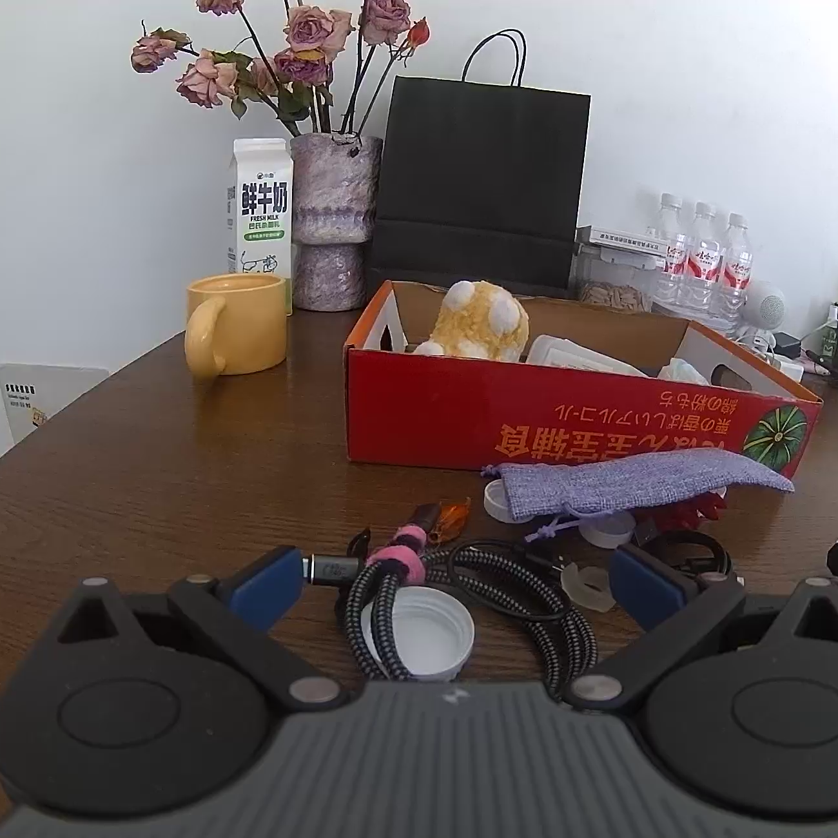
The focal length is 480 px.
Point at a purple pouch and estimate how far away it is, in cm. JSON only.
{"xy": [641, 481], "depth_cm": 21.0}
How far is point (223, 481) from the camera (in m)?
0.254
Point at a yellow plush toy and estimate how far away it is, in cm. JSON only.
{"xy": [479, 320], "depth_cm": 29.6}
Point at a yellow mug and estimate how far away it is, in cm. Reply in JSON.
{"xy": [238, 332], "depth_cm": 37.6}
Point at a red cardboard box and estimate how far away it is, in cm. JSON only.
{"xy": [525, 413], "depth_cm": 27.0}
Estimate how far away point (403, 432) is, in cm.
27.4
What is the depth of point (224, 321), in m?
0.364
